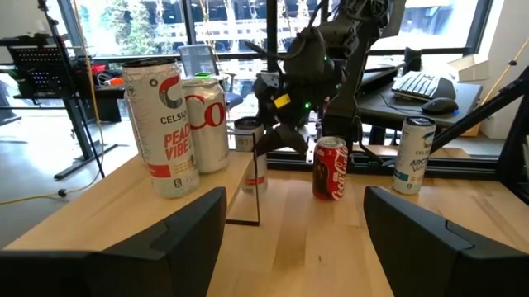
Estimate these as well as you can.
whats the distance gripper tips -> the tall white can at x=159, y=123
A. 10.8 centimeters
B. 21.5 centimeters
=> B. 21.5 centimeters
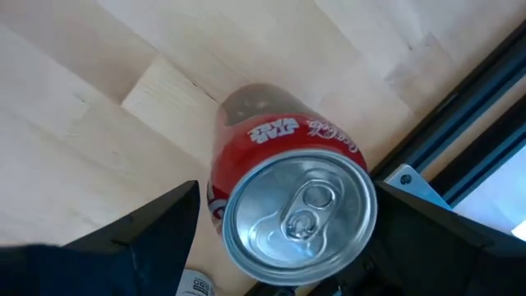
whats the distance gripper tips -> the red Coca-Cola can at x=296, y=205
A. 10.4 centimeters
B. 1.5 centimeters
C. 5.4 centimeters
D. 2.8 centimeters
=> D. 2.8 centimeters
